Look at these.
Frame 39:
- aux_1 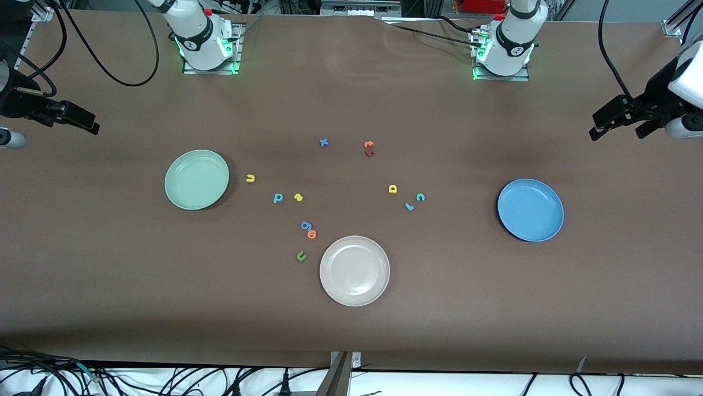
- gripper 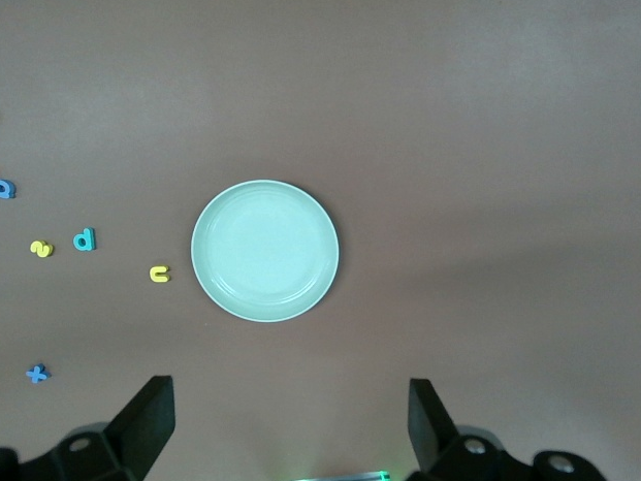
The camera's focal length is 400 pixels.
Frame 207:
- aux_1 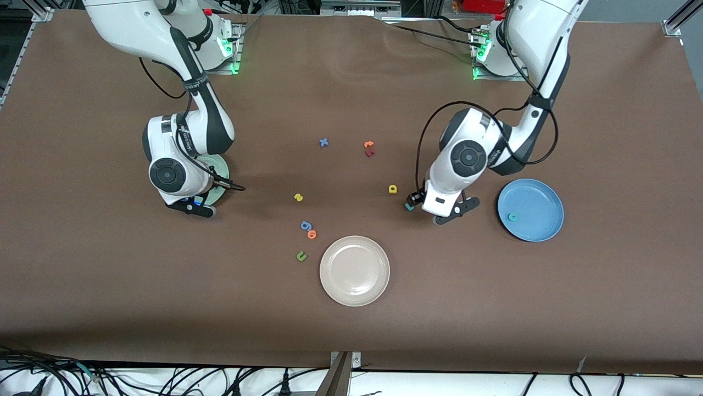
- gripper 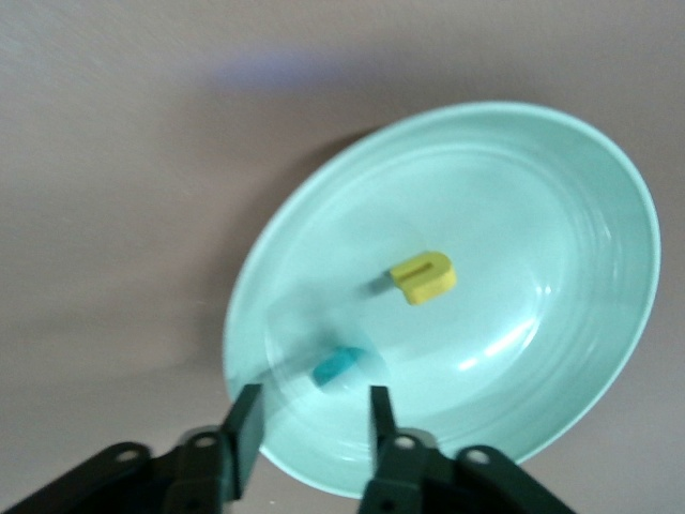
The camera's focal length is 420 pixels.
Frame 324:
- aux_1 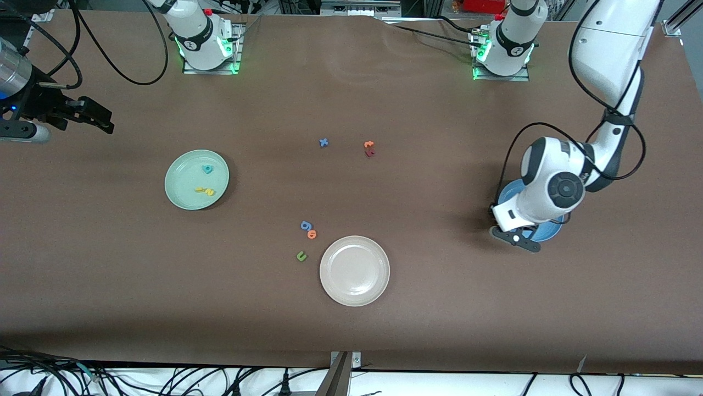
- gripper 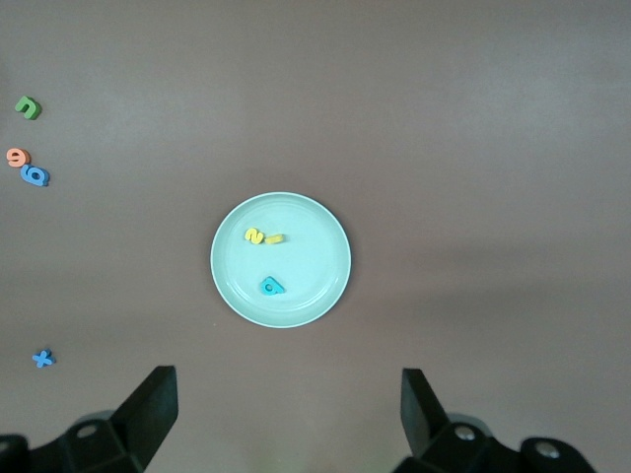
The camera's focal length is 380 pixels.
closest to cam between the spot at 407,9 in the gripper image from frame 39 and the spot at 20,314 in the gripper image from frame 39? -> The spot at 407,9 in the gripper image from frame 39, it seems.
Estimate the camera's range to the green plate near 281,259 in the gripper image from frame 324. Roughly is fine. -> Approximately 562 mm.
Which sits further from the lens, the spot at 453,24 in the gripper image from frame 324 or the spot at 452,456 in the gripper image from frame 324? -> The spot at 453,24 in the gripper image from frame 324, I'd say.
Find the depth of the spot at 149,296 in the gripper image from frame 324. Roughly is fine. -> I'd say 576 mm.
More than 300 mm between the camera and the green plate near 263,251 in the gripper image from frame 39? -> yes
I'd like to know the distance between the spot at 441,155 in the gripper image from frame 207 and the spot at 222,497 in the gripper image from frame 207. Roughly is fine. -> It comes to 134 mm.
